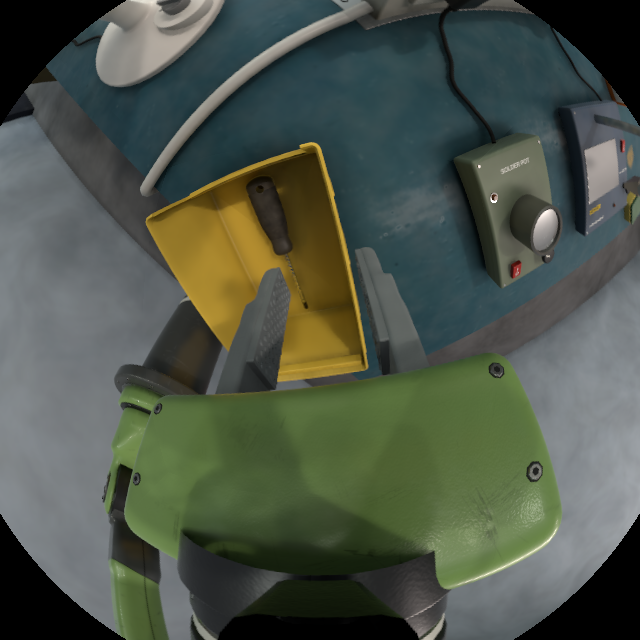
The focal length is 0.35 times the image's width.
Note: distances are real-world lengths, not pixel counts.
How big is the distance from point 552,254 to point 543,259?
21 millimetres

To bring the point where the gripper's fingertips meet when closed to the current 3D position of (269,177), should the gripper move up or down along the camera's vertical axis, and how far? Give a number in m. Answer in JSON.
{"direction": "up", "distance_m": 0.116}

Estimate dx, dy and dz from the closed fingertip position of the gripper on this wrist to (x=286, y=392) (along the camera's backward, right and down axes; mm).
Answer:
(90, -9, 53)

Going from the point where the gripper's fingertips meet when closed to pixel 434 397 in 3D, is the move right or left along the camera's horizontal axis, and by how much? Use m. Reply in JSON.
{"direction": "right", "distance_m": 0.023}

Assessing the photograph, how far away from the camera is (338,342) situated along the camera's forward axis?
298 millimetres

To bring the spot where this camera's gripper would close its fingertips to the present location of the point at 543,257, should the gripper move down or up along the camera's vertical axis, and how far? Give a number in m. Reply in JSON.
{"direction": "up", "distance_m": 0.054}

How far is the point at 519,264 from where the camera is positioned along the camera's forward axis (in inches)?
8.66

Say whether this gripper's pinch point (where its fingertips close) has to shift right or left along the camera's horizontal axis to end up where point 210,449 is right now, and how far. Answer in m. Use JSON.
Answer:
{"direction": "left", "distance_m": 0.026}

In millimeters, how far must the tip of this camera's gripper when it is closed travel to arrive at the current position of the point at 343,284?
184

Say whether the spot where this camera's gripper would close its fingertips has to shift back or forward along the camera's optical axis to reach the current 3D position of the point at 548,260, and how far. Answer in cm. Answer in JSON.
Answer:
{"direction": "forward", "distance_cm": 5.7}

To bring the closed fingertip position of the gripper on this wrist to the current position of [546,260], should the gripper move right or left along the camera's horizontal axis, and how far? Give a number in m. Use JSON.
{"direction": "right", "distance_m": 0.328}

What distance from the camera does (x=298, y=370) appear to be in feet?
0.90

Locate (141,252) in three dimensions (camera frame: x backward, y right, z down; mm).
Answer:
(-1006, -1065, -403)

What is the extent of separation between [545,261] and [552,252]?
0.02 meters

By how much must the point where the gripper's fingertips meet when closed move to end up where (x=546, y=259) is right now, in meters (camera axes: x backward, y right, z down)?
(-0.057, 0.327, -0.052)

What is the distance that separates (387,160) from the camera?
0.678 feet

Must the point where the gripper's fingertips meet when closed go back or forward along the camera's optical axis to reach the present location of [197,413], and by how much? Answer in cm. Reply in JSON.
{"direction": "back", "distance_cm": 9.1}

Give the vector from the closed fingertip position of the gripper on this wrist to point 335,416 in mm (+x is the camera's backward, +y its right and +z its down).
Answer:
(99, 3, 55)

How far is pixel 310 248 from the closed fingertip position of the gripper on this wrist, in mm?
155
